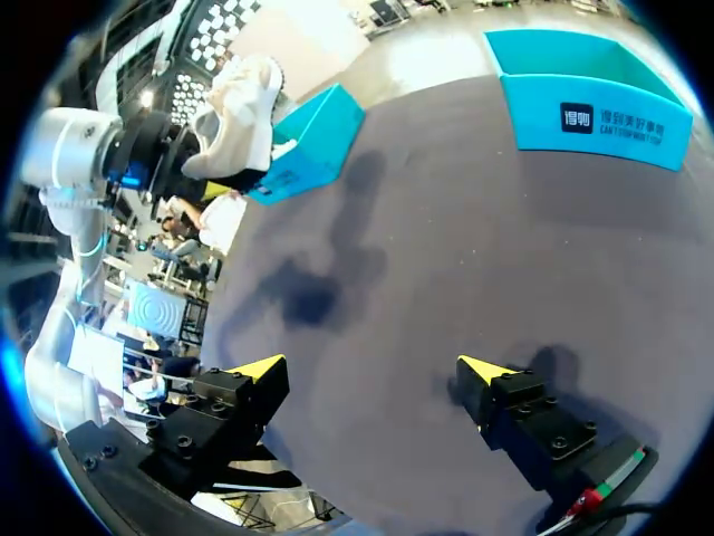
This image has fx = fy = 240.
greater camera distance (the surface at (484, 427), the surface at (270, 92))	the surface at (270, 92)
lens-to-surface at (312, 433) distance	0.33 m
nearer of the surface at (328, 271) and the surface at (512, 297)	the surface at (512, 297)
the surface at (505, 334) range from camera	0.23 m
